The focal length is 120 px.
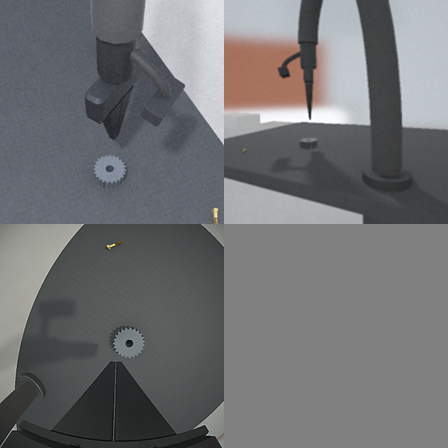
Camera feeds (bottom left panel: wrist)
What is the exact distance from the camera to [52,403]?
28.0 cm

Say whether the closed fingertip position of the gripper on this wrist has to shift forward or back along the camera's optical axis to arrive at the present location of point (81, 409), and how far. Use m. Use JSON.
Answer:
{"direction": "back", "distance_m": 0.079}

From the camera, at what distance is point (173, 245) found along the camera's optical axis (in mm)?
162

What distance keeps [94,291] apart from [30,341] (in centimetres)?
19.1

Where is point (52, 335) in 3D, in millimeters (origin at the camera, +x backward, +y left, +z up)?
(-225, 124, 2)

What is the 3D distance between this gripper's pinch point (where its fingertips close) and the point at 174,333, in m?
0.141

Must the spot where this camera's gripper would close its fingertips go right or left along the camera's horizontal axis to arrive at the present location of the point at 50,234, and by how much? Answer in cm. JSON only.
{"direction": "left", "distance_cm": 28.8}

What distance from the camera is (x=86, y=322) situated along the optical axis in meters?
0.213

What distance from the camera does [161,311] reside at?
0.198m

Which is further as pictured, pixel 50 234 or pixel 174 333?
pixel 50 234

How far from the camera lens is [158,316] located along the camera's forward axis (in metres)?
0.200

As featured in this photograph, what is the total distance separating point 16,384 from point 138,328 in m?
0.420

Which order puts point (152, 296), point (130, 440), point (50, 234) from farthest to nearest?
point (50, 234) → point (152, 296) → point (130, 440)

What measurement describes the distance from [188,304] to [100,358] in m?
0.204

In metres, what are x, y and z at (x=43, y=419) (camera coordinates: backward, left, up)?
(-0.313, 0.264, -0.316)

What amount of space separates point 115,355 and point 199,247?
0.307 meters

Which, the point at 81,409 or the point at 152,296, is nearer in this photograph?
the point at 81,409

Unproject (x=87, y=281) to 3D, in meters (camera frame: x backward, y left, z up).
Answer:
(-0.194, 0.045, 0.100)

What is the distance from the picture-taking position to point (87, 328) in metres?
0.216

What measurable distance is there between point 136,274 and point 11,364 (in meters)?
0.972

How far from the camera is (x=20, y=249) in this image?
0.266 metres

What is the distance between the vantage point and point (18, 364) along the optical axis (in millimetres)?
257

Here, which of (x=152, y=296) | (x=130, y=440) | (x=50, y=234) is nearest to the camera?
(x=130, y=440)

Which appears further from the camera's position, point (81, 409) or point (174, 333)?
point (174, 333)

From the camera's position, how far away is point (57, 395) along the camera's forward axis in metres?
0.267

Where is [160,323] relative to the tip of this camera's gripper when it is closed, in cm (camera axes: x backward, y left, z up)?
(-6.6, -8.5, 5.7)

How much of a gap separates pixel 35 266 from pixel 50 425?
27.69 inches
